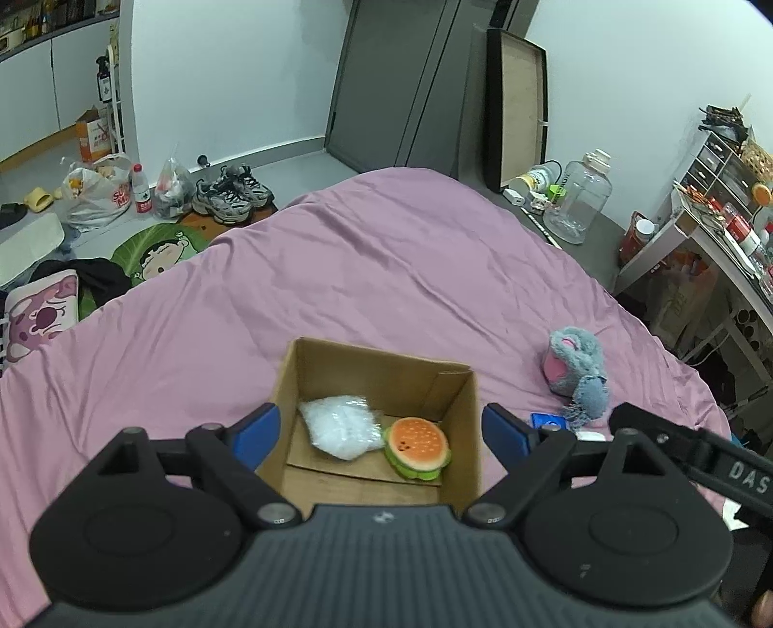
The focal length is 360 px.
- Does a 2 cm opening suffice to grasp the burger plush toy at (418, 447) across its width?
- No
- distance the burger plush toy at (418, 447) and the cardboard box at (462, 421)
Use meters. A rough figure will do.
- The distance is about 0.04 m.
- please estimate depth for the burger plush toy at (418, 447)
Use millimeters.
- It's roughly 297 mm from the lens.
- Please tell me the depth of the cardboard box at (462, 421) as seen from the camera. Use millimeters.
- The camera is 288 mm from the cardboard box at (462, 421).
